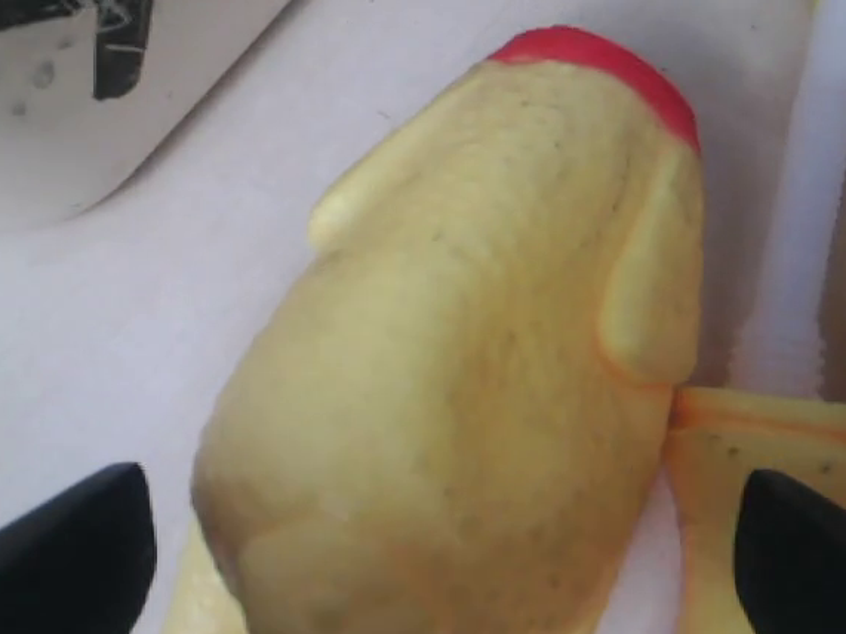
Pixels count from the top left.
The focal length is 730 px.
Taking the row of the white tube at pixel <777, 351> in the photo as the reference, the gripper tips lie below it.
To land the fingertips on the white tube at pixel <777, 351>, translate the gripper 0.066 m to the right, 0.014 m up and 0.036 m forward.
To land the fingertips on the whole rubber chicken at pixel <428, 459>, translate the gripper 0.003 m to the left, 0.018 m up and 0.012 m back.
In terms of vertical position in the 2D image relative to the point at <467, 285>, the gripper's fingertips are further down.
